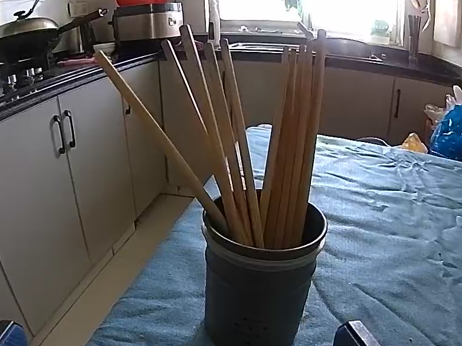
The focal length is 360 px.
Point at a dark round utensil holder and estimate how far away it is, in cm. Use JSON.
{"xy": [255, 291], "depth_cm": 21.5}
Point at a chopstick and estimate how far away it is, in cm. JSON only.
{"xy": [215, 219], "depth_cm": 23.4}
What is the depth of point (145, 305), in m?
0.299
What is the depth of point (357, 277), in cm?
31.8
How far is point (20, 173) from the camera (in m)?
0.940
